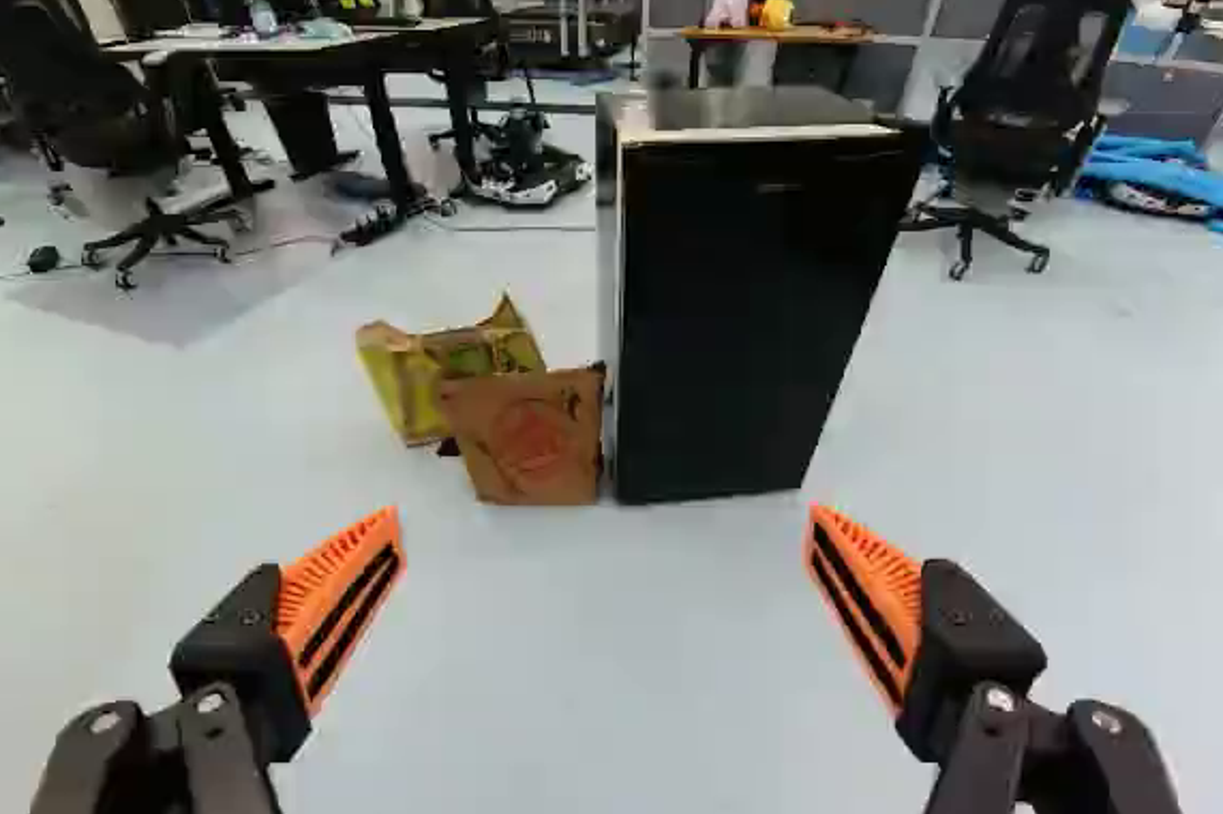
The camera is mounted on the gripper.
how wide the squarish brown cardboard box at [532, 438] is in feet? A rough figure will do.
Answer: 1 foot
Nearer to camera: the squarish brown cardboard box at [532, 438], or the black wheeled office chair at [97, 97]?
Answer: the squarish brown cardboard box
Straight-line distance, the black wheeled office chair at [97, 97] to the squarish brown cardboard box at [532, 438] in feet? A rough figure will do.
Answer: 7 feet
